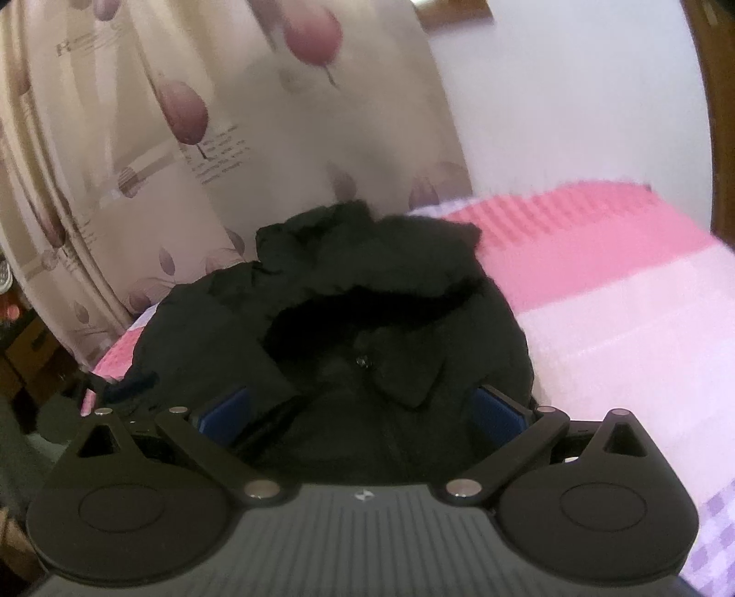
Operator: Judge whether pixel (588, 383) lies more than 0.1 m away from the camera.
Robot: yes
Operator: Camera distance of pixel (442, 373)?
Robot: approx. 0.276 m
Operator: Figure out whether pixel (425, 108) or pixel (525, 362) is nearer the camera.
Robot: pixel (525, 362)
